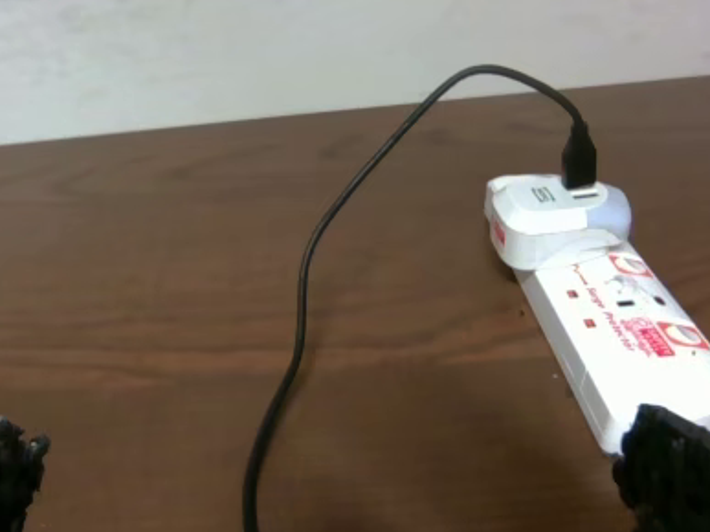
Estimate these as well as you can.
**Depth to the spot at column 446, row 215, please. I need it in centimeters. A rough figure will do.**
43

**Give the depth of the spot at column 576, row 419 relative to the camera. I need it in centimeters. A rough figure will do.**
28

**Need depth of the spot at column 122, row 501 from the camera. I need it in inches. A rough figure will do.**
10

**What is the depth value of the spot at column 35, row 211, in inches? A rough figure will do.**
19

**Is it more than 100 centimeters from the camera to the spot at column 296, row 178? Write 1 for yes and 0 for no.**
0

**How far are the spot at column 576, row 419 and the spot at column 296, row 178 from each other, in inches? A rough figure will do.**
12

